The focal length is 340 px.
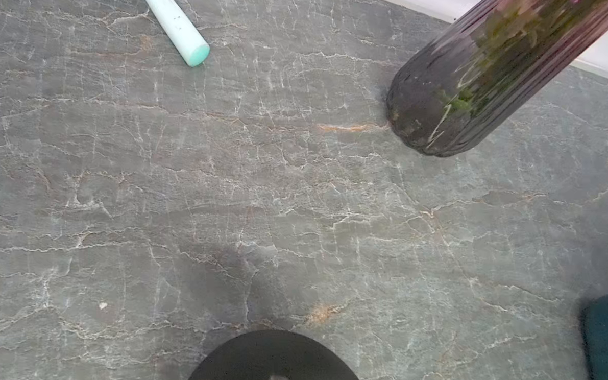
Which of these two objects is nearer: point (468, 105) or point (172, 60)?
point (172, 60)

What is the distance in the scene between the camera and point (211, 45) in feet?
1.120

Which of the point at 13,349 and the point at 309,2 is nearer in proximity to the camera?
the point at 13,349

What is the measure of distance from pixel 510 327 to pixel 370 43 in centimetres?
30.4

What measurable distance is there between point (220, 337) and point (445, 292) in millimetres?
209

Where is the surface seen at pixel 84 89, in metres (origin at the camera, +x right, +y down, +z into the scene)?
(-0.192, -0.083, 0.274)

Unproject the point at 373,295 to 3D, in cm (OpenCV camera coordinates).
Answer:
(5.6, 8.6, 31.2)

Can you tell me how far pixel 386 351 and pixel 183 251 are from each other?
0.602 feet

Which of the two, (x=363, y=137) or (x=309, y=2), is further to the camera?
(x=309, y=2)

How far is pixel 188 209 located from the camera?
0.274 meters

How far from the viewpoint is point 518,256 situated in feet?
1.277

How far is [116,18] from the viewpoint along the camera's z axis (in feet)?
1.019

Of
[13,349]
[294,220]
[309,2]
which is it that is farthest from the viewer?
[309,2]

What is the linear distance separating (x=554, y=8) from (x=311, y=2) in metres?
0.228

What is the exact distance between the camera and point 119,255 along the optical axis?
0.240m

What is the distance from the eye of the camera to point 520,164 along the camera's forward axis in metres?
0.440

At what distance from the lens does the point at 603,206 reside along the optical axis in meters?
0.464

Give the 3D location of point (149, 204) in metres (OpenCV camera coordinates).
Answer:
(-0.127, 0.011, 0.262)

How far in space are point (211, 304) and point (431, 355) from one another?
0.626 ft

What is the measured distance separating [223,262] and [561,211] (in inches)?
14.79

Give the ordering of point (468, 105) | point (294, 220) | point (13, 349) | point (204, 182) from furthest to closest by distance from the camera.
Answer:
point (468, 105), point (294, 220), point (204, 182), point (13, 349)

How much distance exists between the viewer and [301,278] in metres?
0.292

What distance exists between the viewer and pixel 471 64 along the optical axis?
12.80 inches
